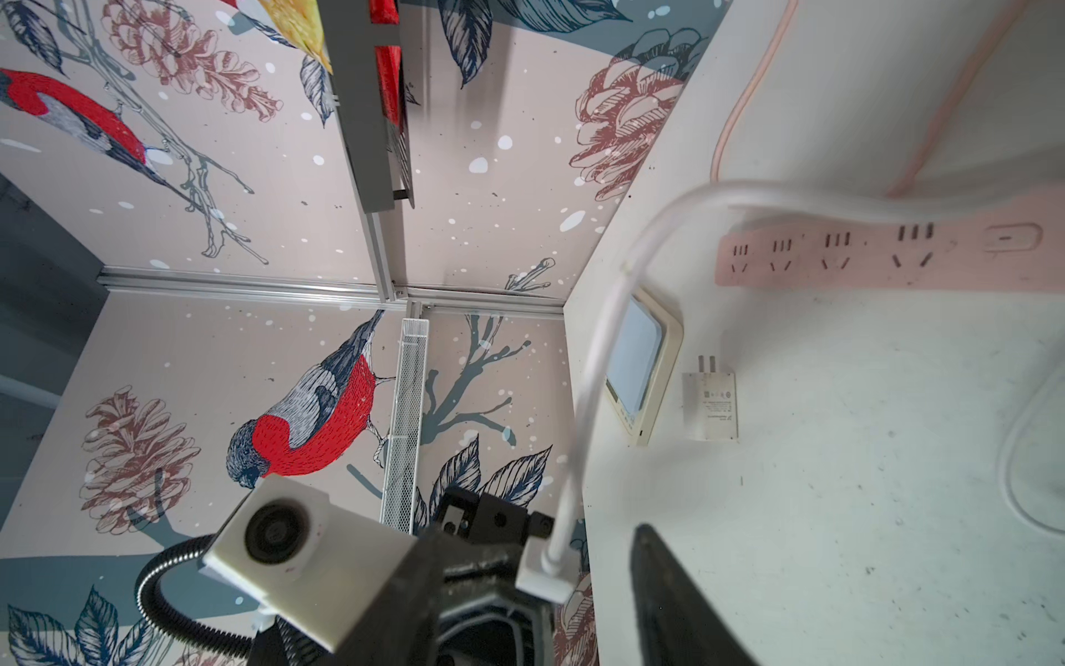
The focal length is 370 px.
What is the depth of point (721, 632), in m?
0.063
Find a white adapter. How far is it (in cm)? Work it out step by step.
Position in the image: (710, 403)
Edges: (682, 400), (736, 398)
Apparent size = √((736 - 682)² + (400 - 398)²) = 54 px
Physical size ≈ 4.9 cm
Depth = focal length · physical size / apparent size = 370 · 4.9 / 54 = 33.6 cm
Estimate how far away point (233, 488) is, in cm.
66.2
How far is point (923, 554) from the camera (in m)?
0.214
